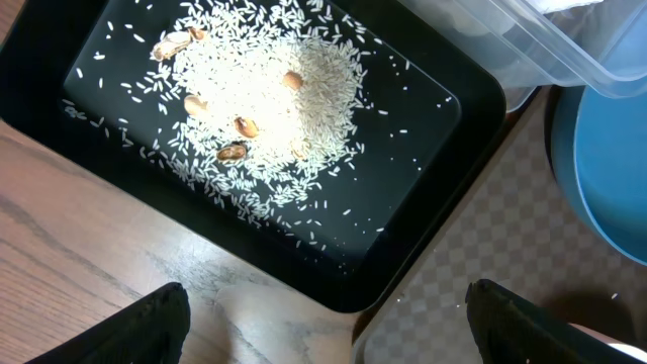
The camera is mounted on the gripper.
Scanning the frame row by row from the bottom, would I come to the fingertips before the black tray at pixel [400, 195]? yes
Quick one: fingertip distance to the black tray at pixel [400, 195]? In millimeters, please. around 172 mm
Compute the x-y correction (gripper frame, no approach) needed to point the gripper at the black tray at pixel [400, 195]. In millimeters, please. 59 mm to the right; 49 mm down
